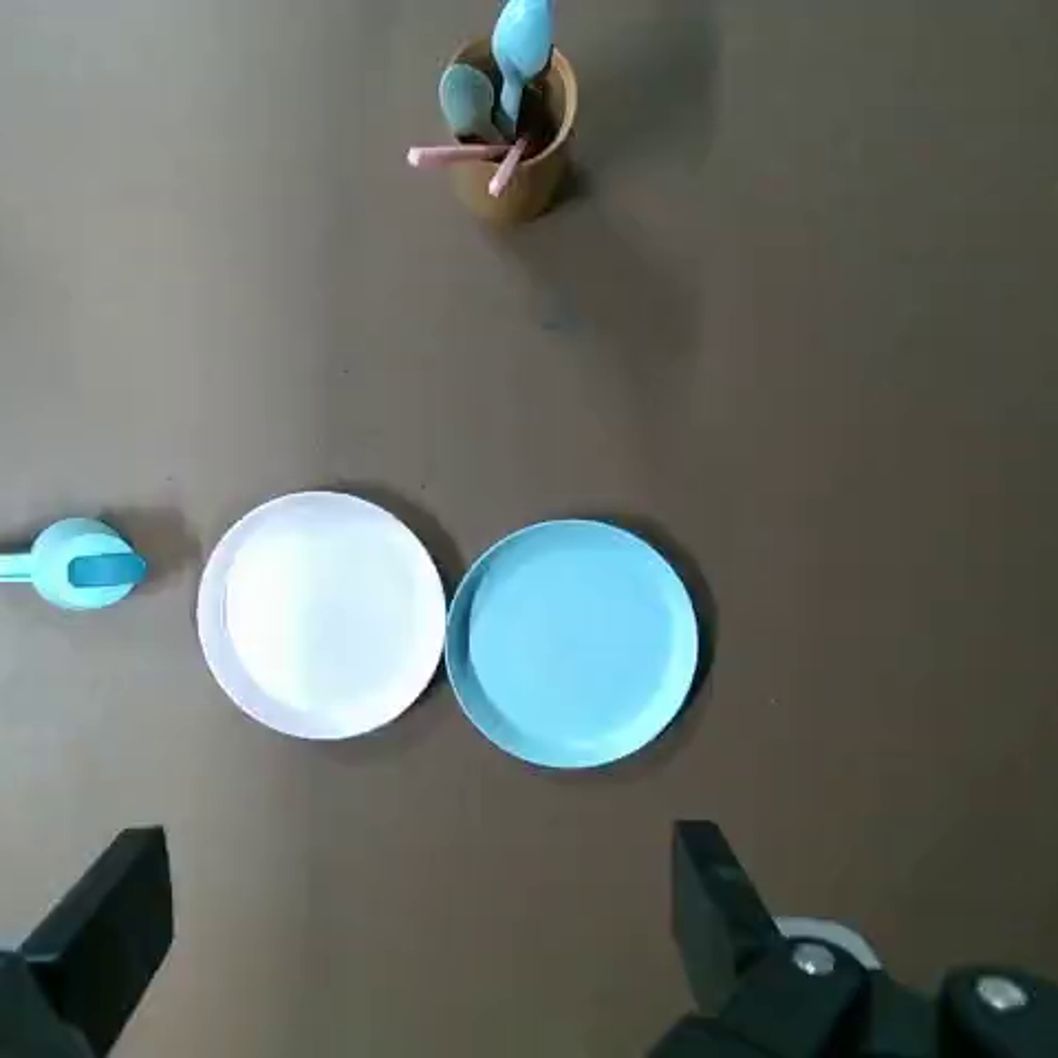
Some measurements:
What's the actual width across the round plate seen at (322, 605) in cm? Answer: 18.3cm.
